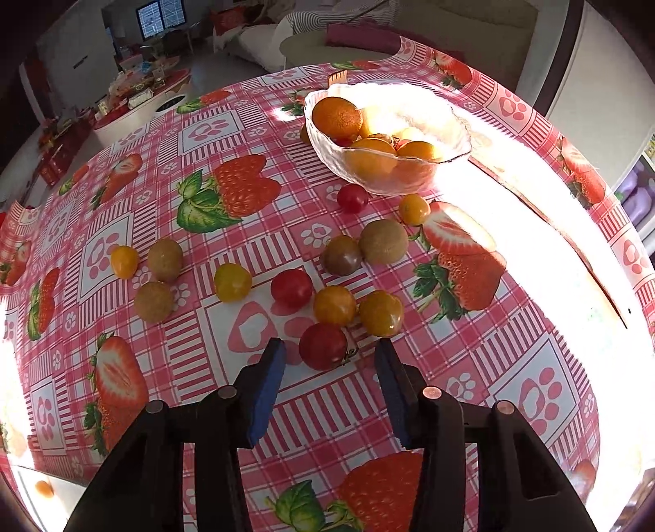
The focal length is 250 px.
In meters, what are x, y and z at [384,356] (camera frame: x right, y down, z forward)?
(0.022, 0.032, 0.100)

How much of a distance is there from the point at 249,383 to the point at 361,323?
2.72 inches

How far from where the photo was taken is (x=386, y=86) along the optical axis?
0.173 meters

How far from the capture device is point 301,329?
0.131 meters

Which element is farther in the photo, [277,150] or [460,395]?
[277,150]

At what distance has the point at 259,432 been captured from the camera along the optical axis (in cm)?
7.0

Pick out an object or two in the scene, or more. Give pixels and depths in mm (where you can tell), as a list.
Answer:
- pink checked cloth (229, 122): 230 mm
- yellow tomato (381, 313): 118 mm
- glass bowl (450, 122)
- red cherry tomato (322, 346): 111 mm

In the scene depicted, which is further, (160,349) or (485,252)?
(485,252)

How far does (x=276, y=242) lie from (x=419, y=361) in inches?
4.30

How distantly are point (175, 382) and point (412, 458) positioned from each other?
5.29 inches

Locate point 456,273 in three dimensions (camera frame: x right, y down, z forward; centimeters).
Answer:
(8.0, -0.4, 14.6)

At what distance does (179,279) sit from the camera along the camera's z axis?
5.68 inches

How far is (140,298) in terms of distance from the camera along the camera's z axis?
117 millimetres

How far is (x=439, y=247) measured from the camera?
0.154 m

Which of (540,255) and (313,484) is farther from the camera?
(540,255)

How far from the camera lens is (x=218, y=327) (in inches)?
5.15

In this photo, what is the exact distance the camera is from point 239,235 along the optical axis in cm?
15.8

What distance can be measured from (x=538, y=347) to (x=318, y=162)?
8.51 inches
